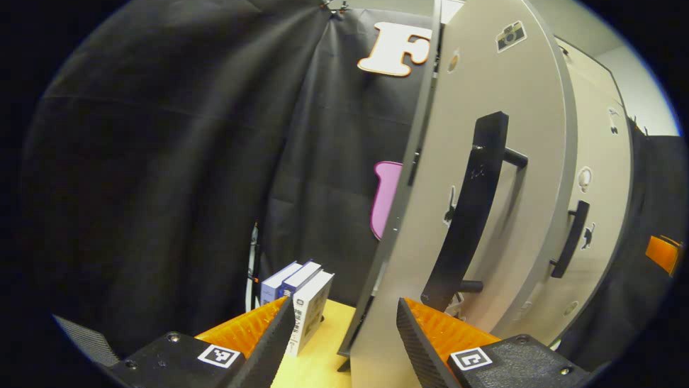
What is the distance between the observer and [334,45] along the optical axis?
2.273ft

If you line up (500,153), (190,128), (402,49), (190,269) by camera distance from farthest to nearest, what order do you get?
(402,49) → (190,269) → (190,128) → (500,153)

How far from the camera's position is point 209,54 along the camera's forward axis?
1.096ft

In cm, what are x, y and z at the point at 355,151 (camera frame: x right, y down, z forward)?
(3.2, -14.5, 66.8)

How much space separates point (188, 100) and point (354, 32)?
707 millimetres

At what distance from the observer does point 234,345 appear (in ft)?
0.238

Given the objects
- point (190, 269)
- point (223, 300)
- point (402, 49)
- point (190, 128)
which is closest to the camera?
point (190, 128)

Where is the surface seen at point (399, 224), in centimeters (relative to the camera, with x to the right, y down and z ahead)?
(8.2, 5.2, 32.9)

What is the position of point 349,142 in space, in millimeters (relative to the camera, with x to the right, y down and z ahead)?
(16, -179, 672)

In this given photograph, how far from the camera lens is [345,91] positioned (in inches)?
26.55

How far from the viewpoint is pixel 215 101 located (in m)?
0.405

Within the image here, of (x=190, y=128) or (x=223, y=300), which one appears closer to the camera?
(x=190, y=128)

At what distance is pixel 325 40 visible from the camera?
69.9 cm

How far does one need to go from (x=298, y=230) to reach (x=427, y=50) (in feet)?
2.705

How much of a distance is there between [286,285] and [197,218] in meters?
0.264

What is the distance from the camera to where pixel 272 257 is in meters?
0.697

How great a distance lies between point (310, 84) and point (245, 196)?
0.476m

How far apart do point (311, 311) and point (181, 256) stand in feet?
1.076

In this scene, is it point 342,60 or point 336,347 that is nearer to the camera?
point 336,347

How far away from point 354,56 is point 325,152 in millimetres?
422

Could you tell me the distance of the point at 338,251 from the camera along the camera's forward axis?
27.50 inches

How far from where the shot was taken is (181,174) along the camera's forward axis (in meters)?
0.373

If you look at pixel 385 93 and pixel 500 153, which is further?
pixel 385 93
